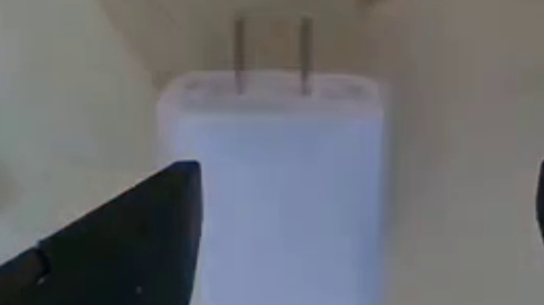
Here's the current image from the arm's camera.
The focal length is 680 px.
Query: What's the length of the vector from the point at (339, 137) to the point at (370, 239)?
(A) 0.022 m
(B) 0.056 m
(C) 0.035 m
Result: A
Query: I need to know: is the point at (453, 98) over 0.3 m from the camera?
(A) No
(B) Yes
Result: A
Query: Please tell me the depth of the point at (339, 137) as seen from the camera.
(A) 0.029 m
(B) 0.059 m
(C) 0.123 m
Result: C
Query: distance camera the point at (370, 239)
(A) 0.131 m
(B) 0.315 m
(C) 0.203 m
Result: A
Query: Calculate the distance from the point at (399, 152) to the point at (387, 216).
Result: 0.016 m
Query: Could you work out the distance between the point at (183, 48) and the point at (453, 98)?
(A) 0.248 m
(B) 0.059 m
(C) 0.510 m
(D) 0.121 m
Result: B
